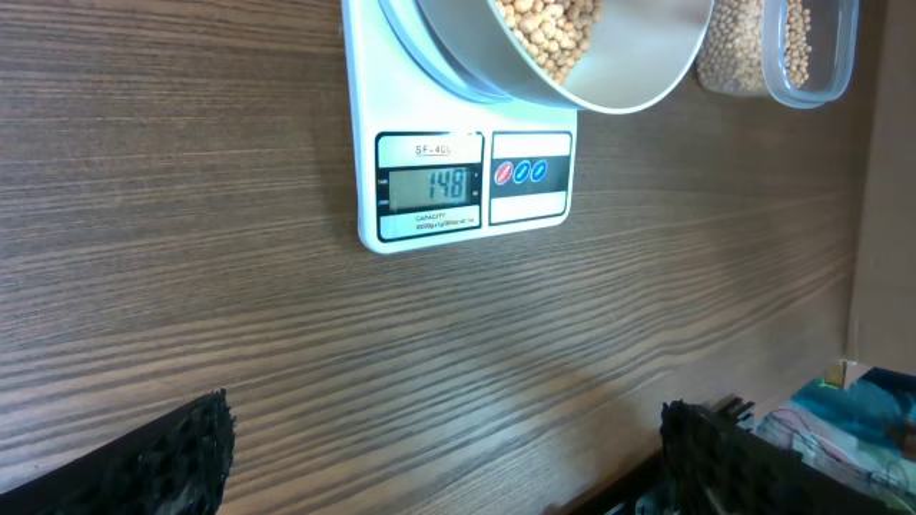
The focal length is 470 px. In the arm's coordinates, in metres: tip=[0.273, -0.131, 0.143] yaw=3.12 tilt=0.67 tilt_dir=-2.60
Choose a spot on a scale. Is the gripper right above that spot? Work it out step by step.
Scale: pixel (465, 149)
Where the gripper would land: (275, 296)
Error right in the picture ≈ 0.096 m
Error up in the picture ≈ 0.075 m
Picture right, in the arm's axes = (cos(yaw), sin(yaw)) = (cos(3.12), sin(3.12)) = (-1.000, 0.022)
Picture up, in the arm's axes = (-sin(yaw), cos(yaw)) = (-0.022, -1.000)
Move = error right · picture right + error up · picture up = 0.096 · (-1.000, 0.022) + 0.075 · (-0.022, -1.000) = (-0.098, -0.073) m
Goal = tip + move = (0.273, -0.131) + (-0.098, -0.073) = (0.175, -0.204) m
Length of the move = √((-0.098)² + (-0.073)²) = 0.122 m
Lined up (within 0.02 m)? 0.122 ≥ 0.02, so no
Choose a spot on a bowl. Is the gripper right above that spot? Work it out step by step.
Bowl: pixel (631, 69)
Where the gripper would land: (275, 296)
Error right in the picture ≈ 0.160 m
Error up in the picture ≈ 0.114 m
Picture right, in the arm's axes = (cos(yaw), sin(yaw)) = (cos(3.12), sin(3.12)) = (-1.000, 0.022)
Picture up, in the arm's axes = (-sin(yaw), cos(yaw)) = (-0.022, -1.000)
Move = error right · picture right + error up · picture up = 0.160 · (-1.000, 0.022) + 0.114 · (-0.022, -1.000) = (-0.163, -0.110) m
Goal = tip + move = (0.273, -0.131) + (-0.163, -0.110) = (0.110, -0.241) m
Length of the move = √((-0.163)² + (-0.110)²) = 0.197 m
Lined up (within 0.02 m)? 0.197 ≥ 0.02, so no
